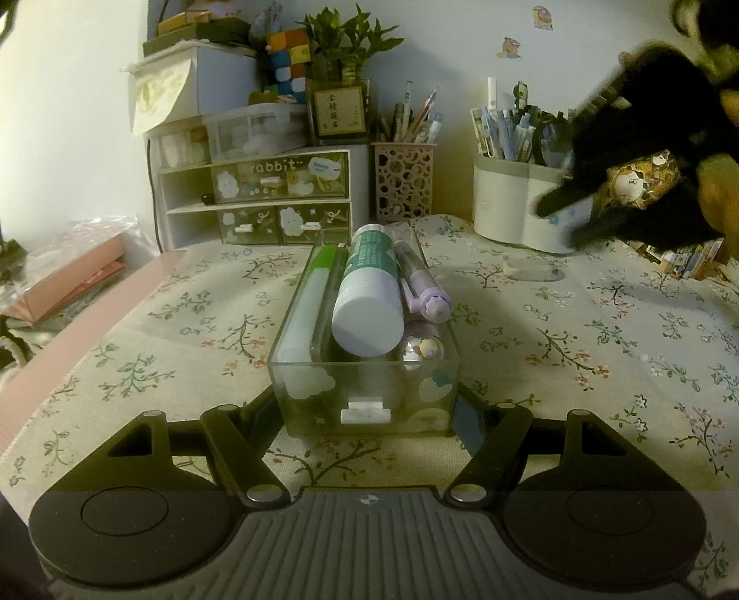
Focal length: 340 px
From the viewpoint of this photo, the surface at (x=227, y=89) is 269 millimeters away.
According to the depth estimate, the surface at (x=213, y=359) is 188 millimeters from the camera.
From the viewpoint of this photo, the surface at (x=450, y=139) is 400 millimeters away.
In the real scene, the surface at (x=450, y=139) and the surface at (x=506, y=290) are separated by 253 millimeters, point to point.
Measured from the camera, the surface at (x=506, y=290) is 255 millimeters away.
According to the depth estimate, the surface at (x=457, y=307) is 236 millimeters from the camera.
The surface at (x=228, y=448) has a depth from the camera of 74 millimeters.
